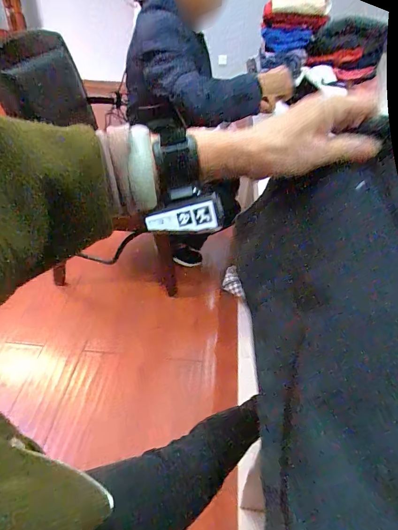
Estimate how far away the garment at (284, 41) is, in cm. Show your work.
Opposite edges: (261, 36), (312, 37)
Actual span ≈ 19.6 cm
Apparent span = sqrt((312 - 261)^2 + (37 - 36)^2) = 51 px
Focal length ≈ 350 px
Distance from the camera = focal length * actual span / apparent span = 350 * 19.6 / 51 = 134.5 cm
